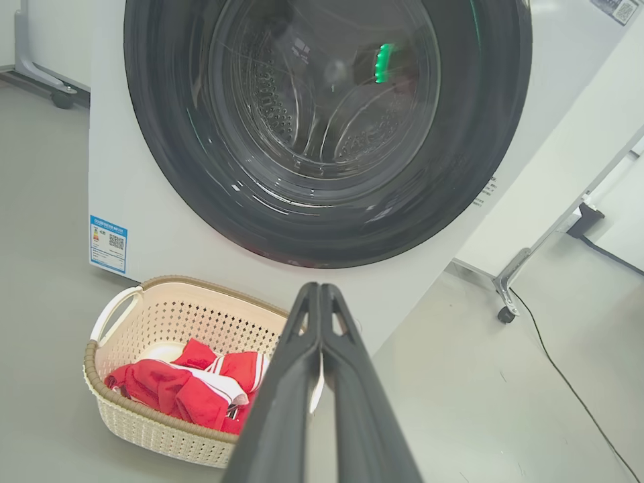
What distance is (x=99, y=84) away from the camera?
16.52 inches

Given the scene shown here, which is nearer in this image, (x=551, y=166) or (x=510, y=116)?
(x=510, y=116)

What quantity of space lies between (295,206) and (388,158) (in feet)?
0.46

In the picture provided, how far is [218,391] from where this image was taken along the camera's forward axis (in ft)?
1.28

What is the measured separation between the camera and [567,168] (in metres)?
0.96

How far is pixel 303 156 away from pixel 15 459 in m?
0.50

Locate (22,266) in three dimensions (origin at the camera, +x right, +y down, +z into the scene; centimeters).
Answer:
(-47.1, 3.9, 49.1)

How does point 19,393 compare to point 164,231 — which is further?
point 164,231

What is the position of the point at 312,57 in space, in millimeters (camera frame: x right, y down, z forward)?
(-11, -229, 415)

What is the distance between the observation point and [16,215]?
55.1 cm

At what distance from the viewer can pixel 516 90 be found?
34.1 centimetres

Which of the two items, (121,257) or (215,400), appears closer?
(215,400)

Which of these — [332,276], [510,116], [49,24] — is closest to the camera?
[510,116]

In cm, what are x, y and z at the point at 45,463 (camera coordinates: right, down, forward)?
(-31.6, 25.4, 34.1)

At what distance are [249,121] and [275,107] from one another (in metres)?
0.04

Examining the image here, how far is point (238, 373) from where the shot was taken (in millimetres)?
442

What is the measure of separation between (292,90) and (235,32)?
0.09 meters

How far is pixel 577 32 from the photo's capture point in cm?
35.5

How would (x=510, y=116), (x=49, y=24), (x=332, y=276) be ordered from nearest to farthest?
(x=510, y=116)
(x=332, y=276)
(x=49, y=24)

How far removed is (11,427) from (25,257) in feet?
0.90

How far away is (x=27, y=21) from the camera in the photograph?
2.690 feet

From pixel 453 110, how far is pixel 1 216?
2.371ft

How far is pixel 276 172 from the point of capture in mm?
471
